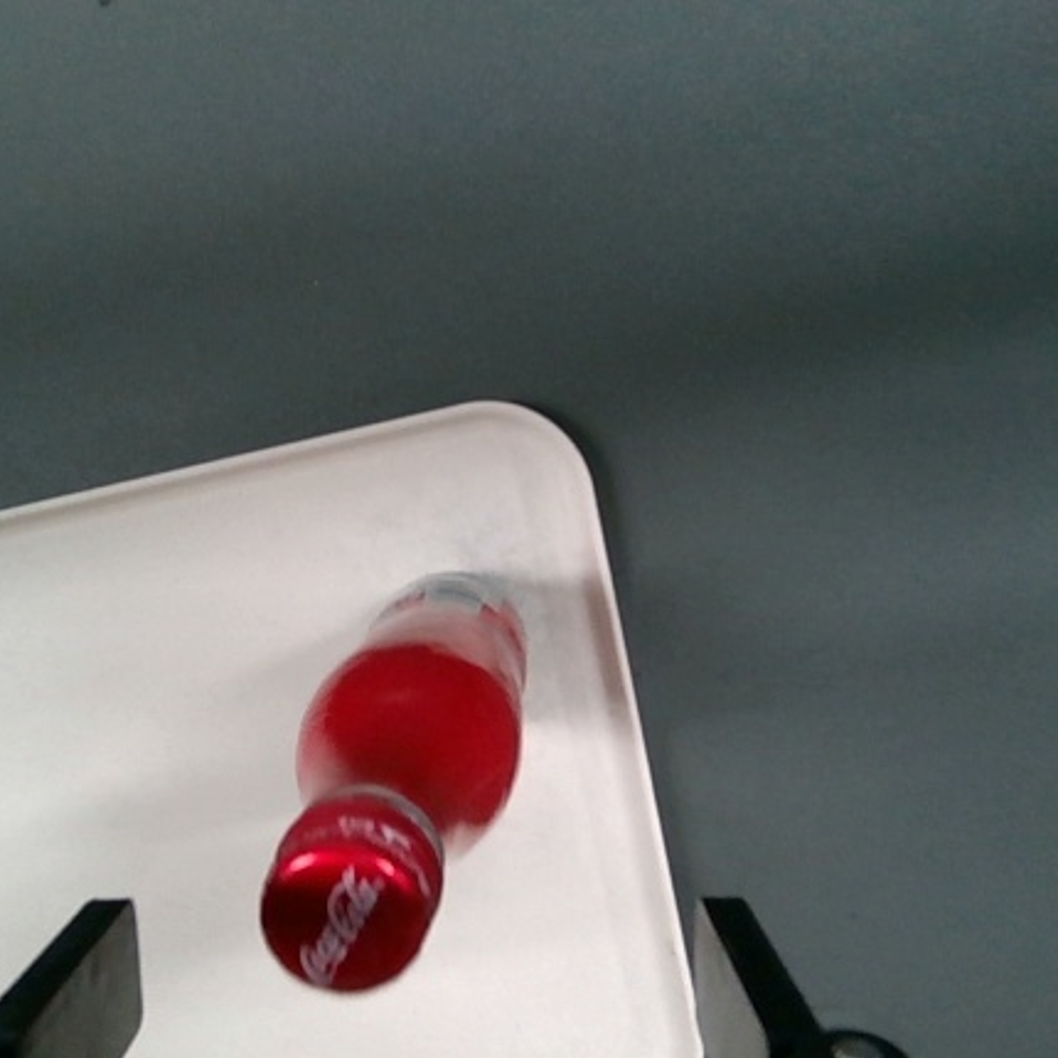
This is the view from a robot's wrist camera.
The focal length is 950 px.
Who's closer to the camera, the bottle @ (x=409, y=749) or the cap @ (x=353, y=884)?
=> cap
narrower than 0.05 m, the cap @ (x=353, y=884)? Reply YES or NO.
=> YES
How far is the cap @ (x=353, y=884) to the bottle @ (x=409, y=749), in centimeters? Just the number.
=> 4.6
